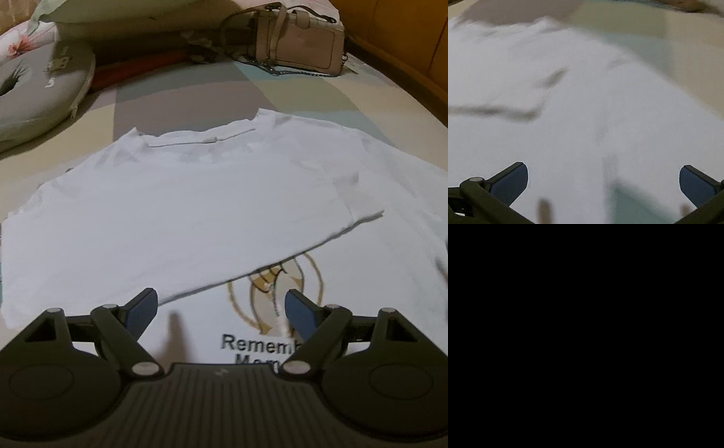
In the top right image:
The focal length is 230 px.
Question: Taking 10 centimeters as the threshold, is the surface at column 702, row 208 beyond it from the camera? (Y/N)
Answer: N

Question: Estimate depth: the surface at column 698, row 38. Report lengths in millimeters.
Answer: Around 368 millimeters.

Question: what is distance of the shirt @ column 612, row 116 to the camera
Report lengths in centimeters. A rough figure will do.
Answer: Approximately 24 centimeters.

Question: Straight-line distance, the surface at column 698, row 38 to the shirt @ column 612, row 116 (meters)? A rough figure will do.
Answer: approx 0.25 meters

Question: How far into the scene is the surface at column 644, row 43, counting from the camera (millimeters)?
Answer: It's about 343 millimeters away.

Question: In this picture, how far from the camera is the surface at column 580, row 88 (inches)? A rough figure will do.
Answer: 10 inches, roughly.

